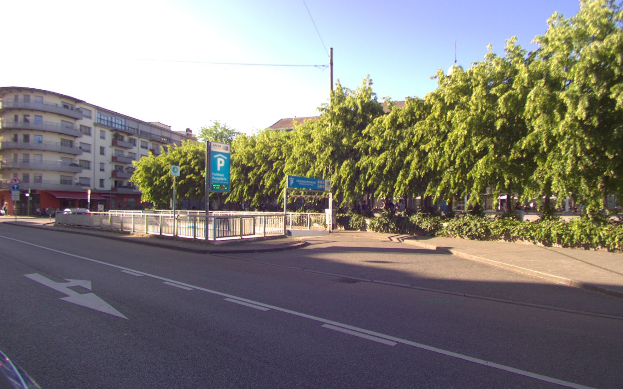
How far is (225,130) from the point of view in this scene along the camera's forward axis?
177ft

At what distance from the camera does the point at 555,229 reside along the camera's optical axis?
1228 centimetres

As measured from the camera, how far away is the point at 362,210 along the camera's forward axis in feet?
69.0

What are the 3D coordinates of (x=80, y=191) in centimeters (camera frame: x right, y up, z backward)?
(-3697, 43, -5499)

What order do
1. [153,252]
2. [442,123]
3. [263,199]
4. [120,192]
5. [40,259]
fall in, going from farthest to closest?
[120,192] → [263,199] → [442,123] → [153,252] → [40,259]

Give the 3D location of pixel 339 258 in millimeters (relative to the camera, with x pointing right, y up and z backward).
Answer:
(857, -1908, -10776)

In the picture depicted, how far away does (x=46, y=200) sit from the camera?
5133 centimetres

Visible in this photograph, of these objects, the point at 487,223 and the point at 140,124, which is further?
the point at 140,124

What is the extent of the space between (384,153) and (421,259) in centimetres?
859

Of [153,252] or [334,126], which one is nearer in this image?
[153,252]

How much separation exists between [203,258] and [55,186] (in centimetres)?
5325

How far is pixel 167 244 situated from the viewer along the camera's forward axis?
46.0 feet

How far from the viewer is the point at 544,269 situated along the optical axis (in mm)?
8494

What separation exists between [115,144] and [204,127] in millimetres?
20976

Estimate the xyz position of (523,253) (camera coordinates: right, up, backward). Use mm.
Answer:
(6391, -1738, -10936)

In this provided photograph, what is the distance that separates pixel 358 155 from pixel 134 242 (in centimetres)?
1168

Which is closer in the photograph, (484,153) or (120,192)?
(484,153)

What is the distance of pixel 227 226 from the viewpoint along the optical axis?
13.8 meters

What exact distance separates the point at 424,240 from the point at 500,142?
4557 mm

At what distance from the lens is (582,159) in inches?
442

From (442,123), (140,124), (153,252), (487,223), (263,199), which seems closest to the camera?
(153,252)

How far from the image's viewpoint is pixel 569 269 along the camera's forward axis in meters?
8.42

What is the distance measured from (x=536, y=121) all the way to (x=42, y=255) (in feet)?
52.3
